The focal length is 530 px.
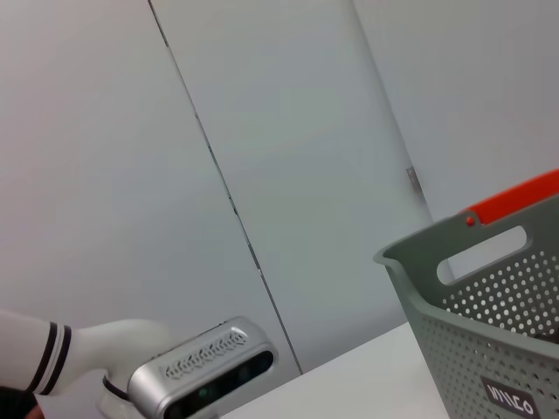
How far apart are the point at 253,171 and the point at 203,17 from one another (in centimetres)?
25.2

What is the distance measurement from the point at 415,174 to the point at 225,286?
0.362 m

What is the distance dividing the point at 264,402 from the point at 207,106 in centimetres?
45.8

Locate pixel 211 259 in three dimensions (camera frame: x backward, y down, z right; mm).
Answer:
(-858, 79, -119)

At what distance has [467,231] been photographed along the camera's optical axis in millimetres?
550

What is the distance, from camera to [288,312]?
0.877m

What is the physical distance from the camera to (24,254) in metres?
0.832

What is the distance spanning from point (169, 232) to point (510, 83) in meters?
0.535

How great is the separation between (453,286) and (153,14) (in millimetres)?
608

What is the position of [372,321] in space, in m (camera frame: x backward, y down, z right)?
(-0.892, 0.186, 0.147)

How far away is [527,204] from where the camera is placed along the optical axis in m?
0.563

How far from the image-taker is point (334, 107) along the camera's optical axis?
0.860 metres

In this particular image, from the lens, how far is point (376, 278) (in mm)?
887

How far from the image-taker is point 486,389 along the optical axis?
382mm

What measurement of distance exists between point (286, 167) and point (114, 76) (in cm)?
30.1

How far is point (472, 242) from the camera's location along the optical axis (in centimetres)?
55.0

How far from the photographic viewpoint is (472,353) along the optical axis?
380 mm

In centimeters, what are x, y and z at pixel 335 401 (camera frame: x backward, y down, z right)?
(-68.0, 24.4, 6.4)
